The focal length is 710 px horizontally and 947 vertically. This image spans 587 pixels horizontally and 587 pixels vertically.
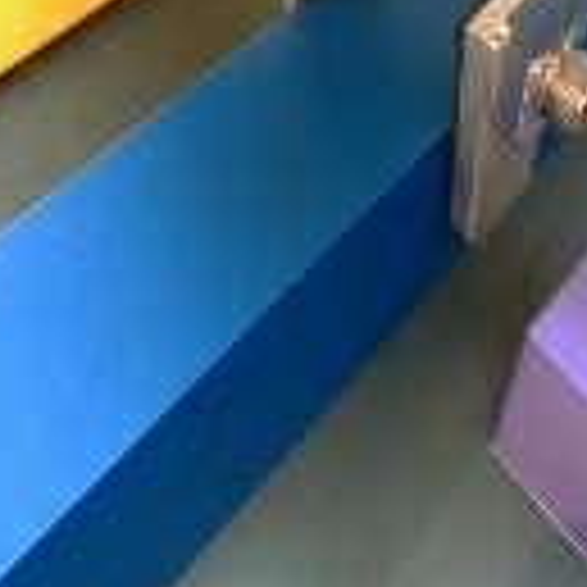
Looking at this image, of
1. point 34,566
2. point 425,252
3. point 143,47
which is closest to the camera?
point 34,566

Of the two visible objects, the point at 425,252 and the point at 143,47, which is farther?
the point at 143,47

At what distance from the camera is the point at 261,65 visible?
128 mm

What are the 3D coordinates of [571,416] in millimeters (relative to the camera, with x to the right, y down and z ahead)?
(45, 15, 111)

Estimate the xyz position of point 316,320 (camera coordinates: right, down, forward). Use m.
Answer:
(0.004, 0.003, 0.116)

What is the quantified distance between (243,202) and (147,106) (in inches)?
2.99

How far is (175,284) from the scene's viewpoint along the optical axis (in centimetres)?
10.5

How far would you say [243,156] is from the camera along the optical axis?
11.7 cm

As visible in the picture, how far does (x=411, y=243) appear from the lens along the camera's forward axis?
0.425ft

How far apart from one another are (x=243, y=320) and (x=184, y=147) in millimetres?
29

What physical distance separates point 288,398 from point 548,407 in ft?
0.14

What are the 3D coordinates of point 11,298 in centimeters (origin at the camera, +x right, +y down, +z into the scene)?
(-4.0, 0.0, 10.6)

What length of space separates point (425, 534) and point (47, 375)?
6.9cm

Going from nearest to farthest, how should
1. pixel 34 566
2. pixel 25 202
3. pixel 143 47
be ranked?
pixel 34 566 < pixel 25 202 < pixel 143 47

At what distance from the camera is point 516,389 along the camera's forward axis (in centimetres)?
12.0

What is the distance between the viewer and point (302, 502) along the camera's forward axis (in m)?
0.13

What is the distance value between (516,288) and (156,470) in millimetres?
87

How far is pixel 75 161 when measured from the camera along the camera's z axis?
171 millimetres

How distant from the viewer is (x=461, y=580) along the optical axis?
0.12 m

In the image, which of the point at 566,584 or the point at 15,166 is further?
the point at 15,166

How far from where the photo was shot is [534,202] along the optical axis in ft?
0.53

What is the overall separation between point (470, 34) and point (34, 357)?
0.07 m

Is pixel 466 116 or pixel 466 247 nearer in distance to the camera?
pixel 466 116
